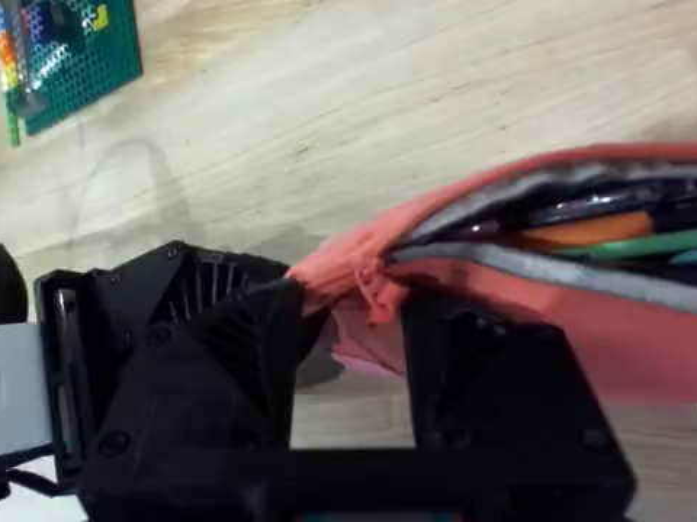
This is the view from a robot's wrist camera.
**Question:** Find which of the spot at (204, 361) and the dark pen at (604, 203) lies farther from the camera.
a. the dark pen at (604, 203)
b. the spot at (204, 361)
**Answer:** a

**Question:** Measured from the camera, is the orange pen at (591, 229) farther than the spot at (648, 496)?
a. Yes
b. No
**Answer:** b

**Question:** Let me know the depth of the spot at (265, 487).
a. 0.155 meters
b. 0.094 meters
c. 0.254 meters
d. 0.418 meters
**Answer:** b

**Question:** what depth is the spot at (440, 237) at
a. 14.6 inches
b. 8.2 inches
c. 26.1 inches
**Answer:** b

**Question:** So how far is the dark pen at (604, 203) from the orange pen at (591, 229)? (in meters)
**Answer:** 0.011 meters

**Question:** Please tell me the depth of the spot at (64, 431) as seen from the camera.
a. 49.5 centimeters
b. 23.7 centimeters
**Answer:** b

